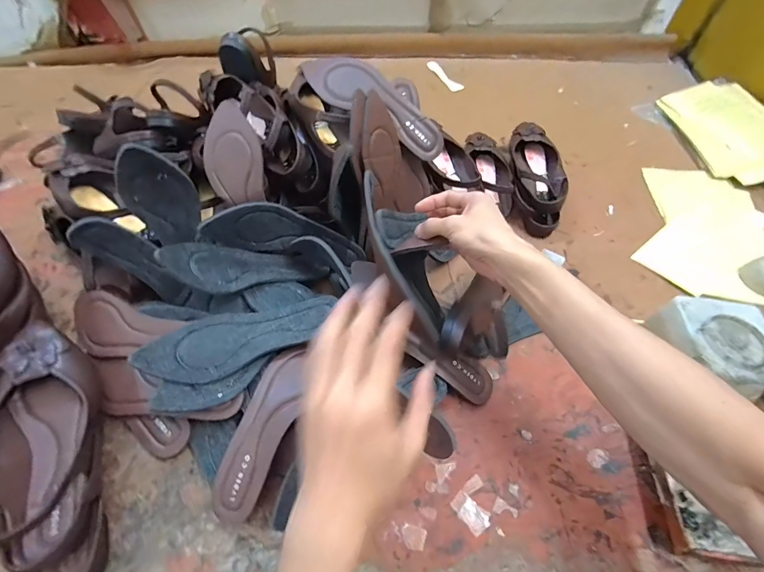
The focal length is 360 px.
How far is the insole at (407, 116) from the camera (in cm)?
54.8
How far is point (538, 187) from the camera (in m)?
0.666
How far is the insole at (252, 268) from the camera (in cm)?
52.2
